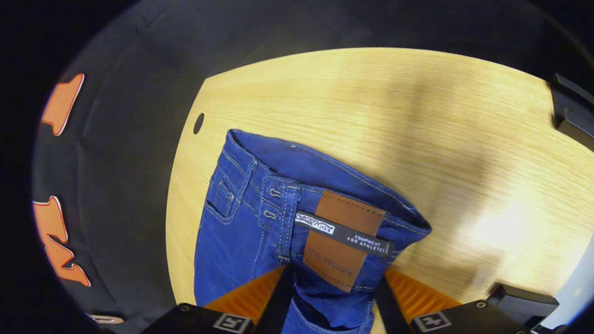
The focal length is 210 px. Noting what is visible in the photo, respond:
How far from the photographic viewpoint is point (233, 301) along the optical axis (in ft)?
0.270

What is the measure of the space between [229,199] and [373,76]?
0.772 ft

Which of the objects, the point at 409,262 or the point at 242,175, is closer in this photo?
the point at 409,262

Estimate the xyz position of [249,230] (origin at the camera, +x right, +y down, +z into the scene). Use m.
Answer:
(-0.056, 0.079, 0.213)

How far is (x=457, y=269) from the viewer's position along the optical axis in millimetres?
91

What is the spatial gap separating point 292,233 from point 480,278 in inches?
5.99

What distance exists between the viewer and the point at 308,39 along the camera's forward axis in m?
0.532

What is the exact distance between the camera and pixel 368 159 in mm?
159

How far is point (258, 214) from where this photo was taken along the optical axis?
196 millimetres

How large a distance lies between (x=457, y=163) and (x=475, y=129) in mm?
37

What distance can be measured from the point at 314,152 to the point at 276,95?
12.7 centimetres

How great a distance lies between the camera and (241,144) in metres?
0.268

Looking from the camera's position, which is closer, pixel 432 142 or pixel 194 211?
pixel 432 142

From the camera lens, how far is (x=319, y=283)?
119mm

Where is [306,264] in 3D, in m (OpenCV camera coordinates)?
(0.005, 0.078, 0.128)

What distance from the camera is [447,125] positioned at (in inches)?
4.76

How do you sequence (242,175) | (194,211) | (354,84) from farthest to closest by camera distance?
1. (194,211)
2. (242,175)
3. (354,84)

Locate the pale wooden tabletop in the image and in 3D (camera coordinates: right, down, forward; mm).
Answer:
(459, 142), at (118, -25, 113)

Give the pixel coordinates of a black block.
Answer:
[580,117]
